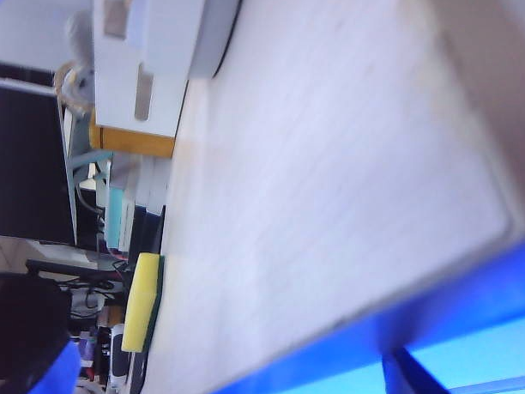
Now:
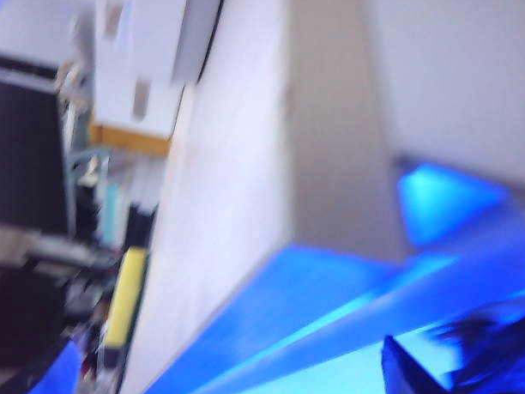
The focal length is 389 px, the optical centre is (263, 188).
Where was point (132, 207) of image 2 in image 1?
[138, 210]
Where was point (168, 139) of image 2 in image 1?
[173, 140]
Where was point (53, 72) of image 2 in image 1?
[47, 79]
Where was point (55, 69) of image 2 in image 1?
[50, 75]
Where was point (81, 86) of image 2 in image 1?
[80, 87]
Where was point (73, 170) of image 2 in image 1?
[73, 175]
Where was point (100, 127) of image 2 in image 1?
[101, 130]
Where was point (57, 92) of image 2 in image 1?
[55, 94]
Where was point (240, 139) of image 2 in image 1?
[334, 116]
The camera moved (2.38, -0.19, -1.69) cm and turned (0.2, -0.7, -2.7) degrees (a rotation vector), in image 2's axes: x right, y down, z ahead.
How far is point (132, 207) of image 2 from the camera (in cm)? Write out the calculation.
Same point in image 1: (138, 210)
Lens distortion: small
Without the rotation = (138, 210) rotated by (-0.2, 0.7, 2.7) degrees = (142, 205)
Parallax in x = 142 - 132 = 10 px
Pixels from centre = 142 - 263 = -121 px
Depth = (focal length * move right - pixels from centre * move ahead) / parallax = (389 * 2.38 - (-121) * (-1.69)) / 10 = (925.82 - 204.49) / 10 = 721.33 / 10 = 72.1 cm
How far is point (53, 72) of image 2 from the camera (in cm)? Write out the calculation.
Same point in image 1: (47, 79)
Lens distortion: small
Without the rotation = (47, 79) rotated by (-0.2, 0.7, 2.7) degrees = (59, 71)
Parallax in x = 59 - 53 = 6 px, too small to triangulate
Depth by eye: about 78.9 cm
